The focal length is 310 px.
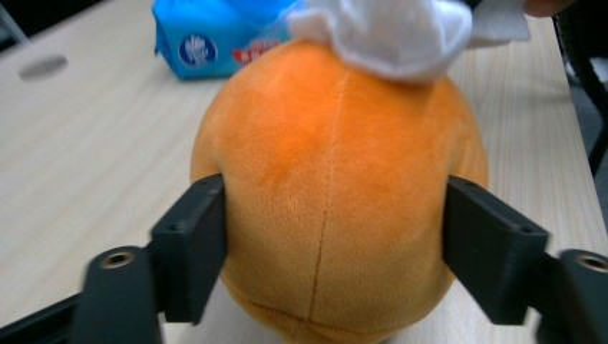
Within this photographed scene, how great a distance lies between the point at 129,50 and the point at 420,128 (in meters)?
0.386

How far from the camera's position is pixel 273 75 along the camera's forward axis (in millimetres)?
88

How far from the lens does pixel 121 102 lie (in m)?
0.291

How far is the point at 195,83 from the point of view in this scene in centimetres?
30.1

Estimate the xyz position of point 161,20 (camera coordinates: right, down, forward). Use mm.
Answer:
(-121, -129, 263)

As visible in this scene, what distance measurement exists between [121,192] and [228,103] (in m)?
0.168

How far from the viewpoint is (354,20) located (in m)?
0.083

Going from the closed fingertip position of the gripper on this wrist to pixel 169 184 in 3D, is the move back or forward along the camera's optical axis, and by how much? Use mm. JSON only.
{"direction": "forward", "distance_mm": 105}

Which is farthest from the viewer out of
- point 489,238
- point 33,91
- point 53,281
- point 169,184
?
point 33,91

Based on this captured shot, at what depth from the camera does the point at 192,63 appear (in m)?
0.285

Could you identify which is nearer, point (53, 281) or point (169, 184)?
point (53, 281)

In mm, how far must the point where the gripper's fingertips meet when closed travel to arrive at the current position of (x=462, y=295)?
96

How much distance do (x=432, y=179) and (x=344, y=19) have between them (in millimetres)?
49

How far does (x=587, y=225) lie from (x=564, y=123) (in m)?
0.091

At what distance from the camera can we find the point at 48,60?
362 millimetres

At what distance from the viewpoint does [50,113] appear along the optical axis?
0.287m

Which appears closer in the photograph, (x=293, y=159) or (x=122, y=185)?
(x=293, y=159)

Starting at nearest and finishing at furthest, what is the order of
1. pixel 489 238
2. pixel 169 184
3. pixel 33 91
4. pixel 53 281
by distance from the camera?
pixel 489 238 → pixel 53 281 → pixel 169 184 → pixel 33 91

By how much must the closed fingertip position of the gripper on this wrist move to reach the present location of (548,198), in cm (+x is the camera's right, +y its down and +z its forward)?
(13.8, 0.8, 7.3)

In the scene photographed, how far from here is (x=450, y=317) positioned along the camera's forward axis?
0.484 ft

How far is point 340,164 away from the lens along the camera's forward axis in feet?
0.253

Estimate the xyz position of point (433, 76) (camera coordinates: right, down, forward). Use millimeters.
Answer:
(39, -29, 94)

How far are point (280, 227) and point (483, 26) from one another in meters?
0.103

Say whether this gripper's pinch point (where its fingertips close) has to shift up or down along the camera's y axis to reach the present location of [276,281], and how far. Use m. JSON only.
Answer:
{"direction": "down", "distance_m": 0.021}

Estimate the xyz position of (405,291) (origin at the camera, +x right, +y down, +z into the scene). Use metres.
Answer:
(0.026, 0.031, 0.080)

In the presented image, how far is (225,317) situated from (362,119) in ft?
0.417

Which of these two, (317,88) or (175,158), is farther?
(175,158)
